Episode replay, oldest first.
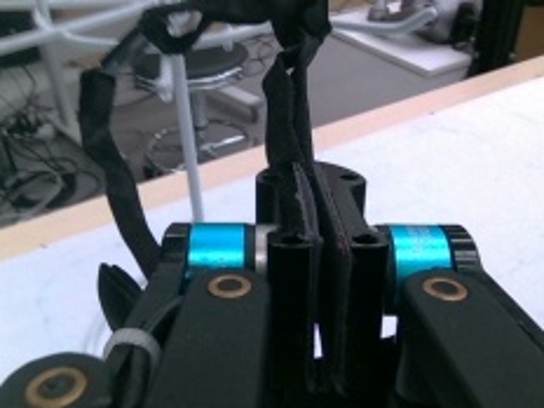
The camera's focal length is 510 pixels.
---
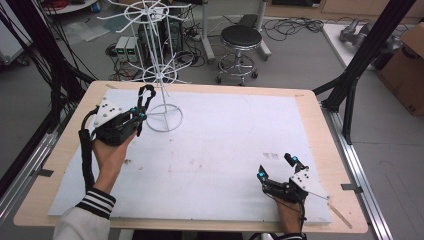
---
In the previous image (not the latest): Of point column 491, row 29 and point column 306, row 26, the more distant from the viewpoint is point column 491, row 29.
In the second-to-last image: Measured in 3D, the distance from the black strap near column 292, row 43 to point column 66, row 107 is 1911 mm.
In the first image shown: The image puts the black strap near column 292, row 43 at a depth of 116 mm.
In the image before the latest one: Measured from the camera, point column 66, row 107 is 1838 mm away.
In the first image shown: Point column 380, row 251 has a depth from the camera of 82 mm.
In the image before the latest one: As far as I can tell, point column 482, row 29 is 1426 mm from the camera.
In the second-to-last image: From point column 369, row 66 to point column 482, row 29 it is 980 mm.
